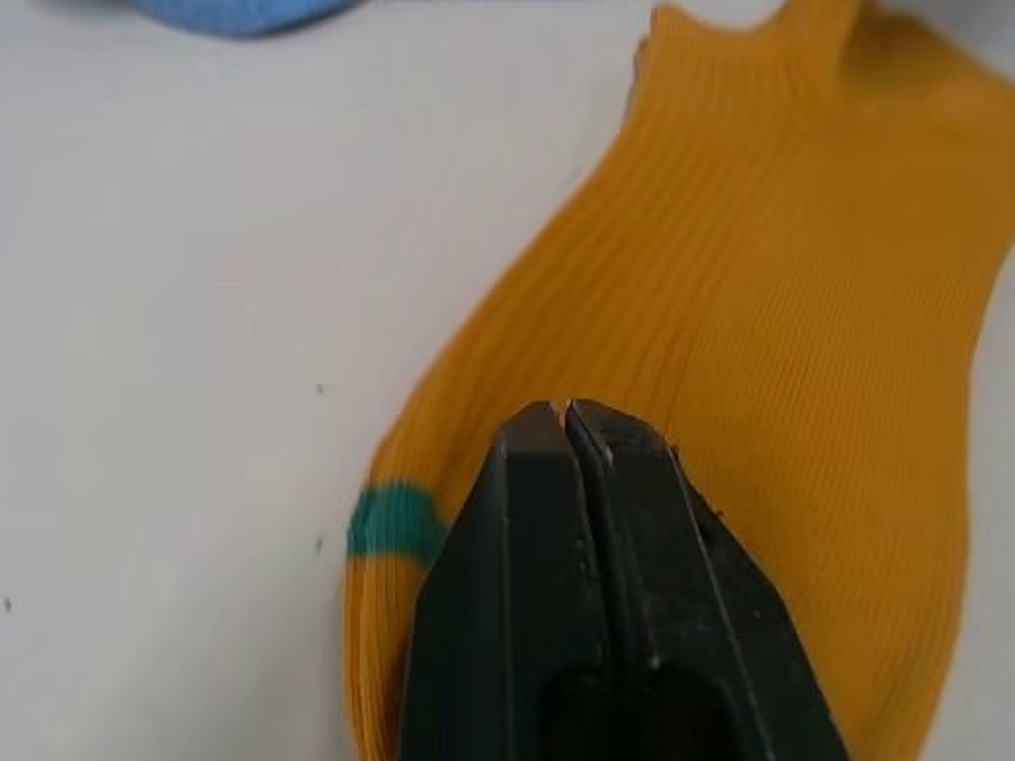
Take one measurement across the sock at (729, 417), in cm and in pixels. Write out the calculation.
Physical size ≈ 8.2 cm
Edge pixels: (446, 347), (964, 476)
Apparent size = √((964 - 446)² + (476 - 347)²) = 534 px
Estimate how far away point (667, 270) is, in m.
0.137
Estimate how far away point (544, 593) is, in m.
0.061
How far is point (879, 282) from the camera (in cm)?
13.7
